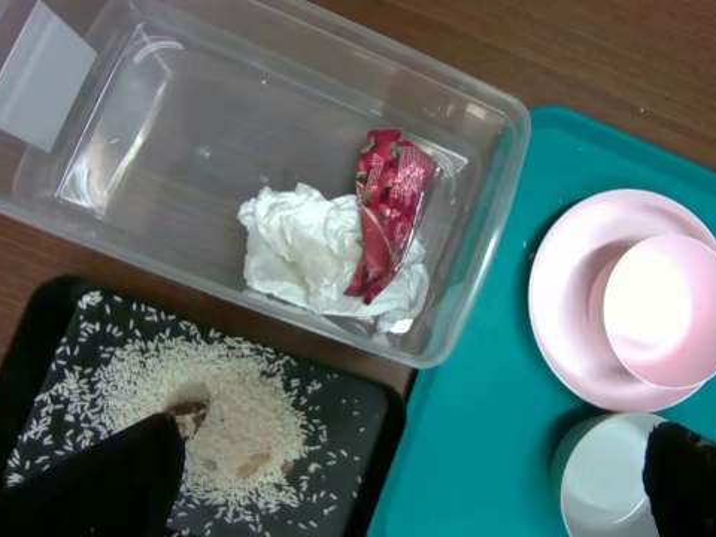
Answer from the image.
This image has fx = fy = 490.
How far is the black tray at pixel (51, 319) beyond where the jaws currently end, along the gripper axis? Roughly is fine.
roughly 23 centimetres
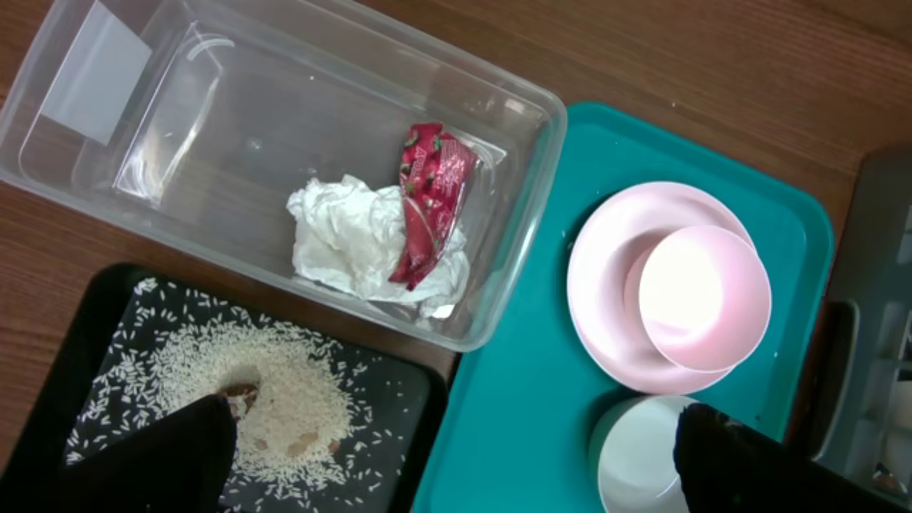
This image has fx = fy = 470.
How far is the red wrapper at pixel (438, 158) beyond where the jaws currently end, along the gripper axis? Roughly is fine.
roughly 29 centimetres
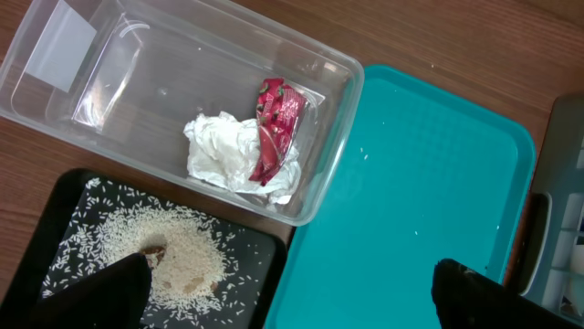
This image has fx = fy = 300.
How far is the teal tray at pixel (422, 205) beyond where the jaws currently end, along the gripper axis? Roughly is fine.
roughly 28 centimetres
